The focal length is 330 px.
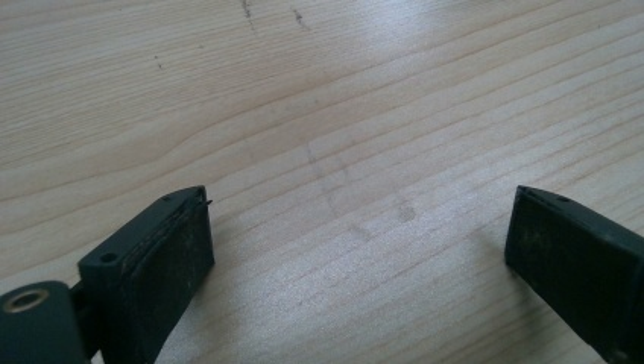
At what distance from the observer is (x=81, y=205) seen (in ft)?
0.36

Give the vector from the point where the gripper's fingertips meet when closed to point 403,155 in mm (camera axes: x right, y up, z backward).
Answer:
(19, 17, -2)

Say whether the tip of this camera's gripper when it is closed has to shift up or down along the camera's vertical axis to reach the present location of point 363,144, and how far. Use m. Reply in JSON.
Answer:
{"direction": "up", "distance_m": 0.021}

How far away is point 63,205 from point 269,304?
0.08 meters

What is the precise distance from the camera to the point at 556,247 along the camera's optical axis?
0.234 ft

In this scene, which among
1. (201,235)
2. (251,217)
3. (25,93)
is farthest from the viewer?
(25,93)

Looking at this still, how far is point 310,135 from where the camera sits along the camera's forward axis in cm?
12.0

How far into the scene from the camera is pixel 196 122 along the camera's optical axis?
0.12 m

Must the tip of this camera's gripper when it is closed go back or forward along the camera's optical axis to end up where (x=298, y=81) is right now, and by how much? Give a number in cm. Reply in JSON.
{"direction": "forward", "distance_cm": 1.8}

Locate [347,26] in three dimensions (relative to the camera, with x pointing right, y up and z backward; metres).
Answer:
(0.011, 0.069, -0.146)

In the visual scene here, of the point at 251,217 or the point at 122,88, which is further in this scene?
the point at 122,88

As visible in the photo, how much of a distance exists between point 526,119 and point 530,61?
0.03 meters

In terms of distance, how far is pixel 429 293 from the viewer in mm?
94

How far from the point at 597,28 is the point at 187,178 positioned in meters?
0.18

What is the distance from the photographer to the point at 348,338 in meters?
0.09

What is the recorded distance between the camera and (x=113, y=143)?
12.0 centimetres

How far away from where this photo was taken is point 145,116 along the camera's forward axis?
12.5 centimetres

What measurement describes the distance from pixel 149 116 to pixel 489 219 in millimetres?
126

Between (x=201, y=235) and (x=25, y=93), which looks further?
(x=25, y=93)

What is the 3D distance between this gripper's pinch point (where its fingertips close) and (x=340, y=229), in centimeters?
1.3

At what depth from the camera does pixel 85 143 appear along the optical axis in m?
0.12

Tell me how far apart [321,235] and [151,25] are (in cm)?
12.6

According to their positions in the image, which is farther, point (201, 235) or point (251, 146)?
point (251, 146)

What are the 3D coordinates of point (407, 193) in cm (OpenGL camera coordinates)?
(2.8, -0.4, -10.8)

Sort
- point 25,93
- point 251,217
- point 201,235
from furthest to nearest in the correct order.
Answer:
point 25,93 → point 251,217 → point 201,235

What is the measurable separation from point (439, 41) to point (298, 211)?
97 millimetres

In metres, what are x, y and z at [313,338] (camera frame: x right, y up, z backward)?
(-0.002, -0.043, -0.089)
